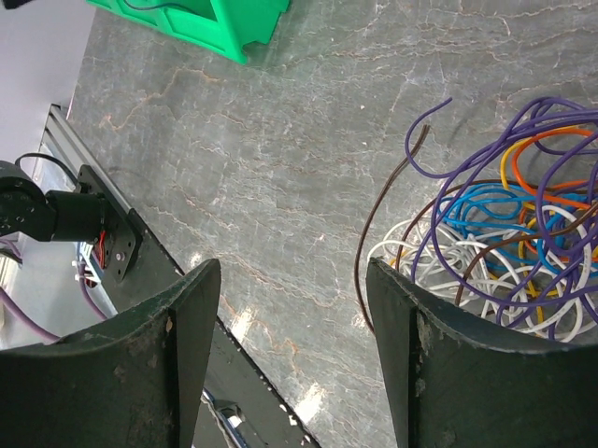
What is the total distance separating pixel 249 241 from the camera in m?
0.315

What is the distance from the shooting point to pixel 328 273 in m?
0.263

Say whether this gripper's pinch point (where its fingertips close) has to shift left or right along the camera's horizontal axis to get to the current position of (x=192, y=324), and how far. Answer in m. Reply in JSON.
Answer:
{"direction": "left", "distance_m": 0.029}

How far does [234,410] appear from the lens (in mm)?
312

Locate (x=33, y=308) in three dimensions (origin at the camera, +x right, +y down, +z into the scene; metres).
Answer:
(-0.466, 0.148, 0.637)

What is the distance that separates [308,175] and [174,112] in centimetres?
20.5

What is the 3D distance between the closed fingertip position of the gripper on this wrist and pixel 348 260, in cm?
11.1

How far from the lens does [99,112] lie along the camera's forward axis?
51.9 cm

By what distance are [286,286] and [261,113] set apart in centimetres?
14.8

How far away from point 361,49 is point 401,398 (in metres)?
0.230

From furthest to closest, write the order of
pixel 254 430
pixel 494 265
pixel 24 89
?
pixel 24 89
pixel 254 430
pixel 494 265

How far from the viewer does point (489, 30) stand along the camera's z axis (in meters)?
0.204

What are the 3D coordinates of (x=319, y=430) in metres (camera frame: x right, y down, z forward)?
(0.016, 0.148, 0.261)

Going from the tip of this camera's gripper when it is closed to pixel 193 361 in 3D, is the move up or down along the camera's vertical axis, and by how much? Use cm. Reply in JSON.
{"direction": "down", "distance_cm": 2.4}

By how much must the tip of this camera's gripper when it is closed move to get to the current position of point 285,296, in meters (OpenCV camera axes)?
(-0.007, 0.038, 0.138)

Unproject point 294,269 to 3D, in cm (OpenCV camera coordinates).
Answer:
(-0.2, 3.4, 28.2)

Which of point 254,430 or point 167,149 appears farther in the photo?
point 167,149

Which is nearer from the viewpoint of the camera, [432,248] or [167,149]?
[432,248]

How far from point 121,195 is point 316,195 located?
0.303 meters

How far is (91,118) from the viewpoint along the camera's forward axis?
536mm

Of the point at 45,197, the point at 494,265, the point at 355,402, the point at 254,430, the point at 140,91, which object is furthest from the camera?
the point at 140,91

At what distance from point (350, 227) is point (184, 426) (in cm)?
17.5

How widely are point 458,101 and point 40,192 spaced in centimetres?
41.2

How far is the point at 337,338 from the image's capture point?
255 millimetres

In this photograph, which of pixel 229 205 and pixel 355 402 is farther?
pixel 229 205

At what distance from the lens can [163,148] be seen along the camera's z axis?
1.334 ft

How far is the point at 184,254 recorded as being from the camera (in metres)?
0.373
